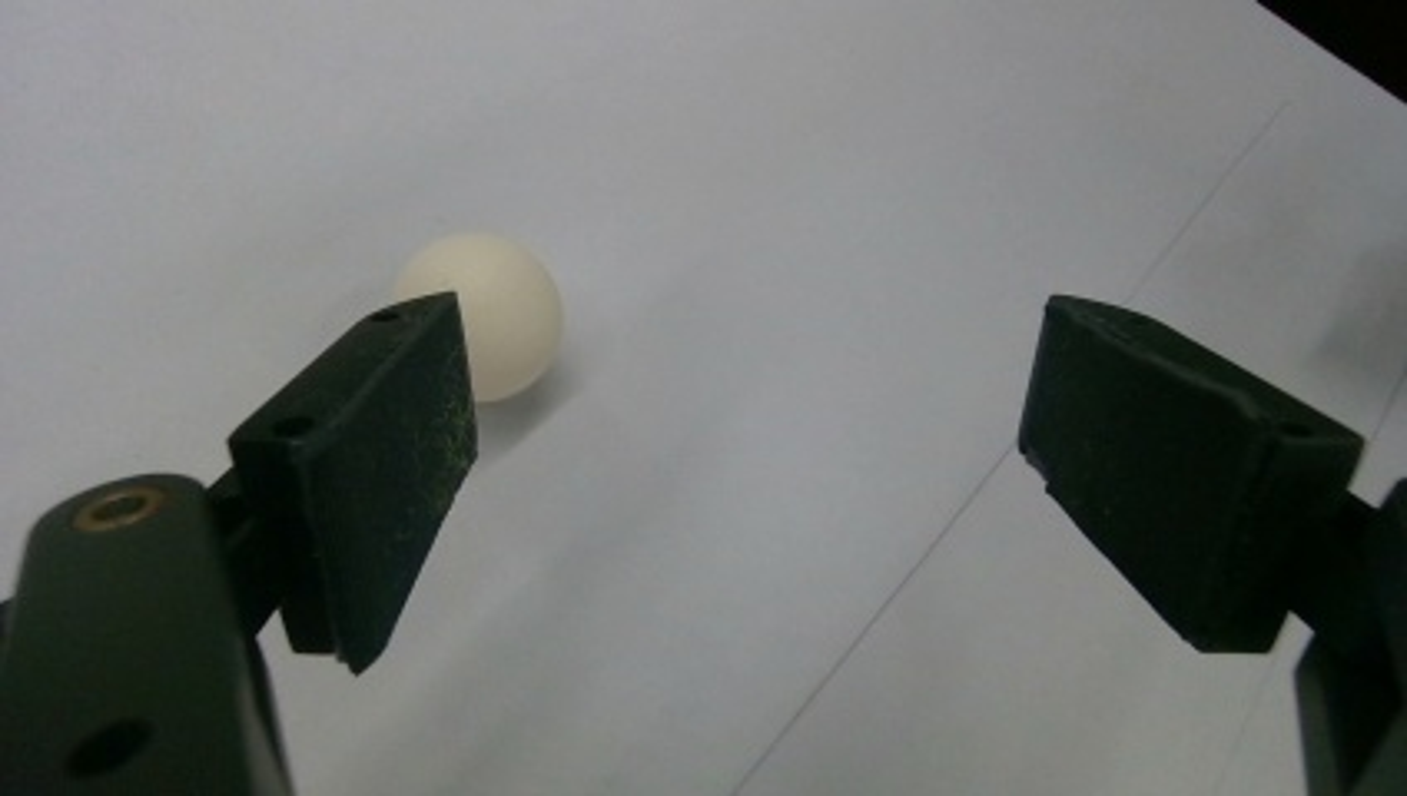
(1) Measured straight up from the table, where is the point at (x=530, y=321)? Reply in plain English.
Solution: Its height is 3.0 cm.
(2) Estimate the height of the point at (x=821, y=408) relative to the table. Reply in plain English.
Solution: It's 0.0 cm up.
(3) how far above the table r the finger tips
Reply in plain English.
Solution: The tips are 8.4 cm up.
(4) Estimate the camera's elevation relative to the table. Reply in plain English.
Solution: It's 17.6 cm up.
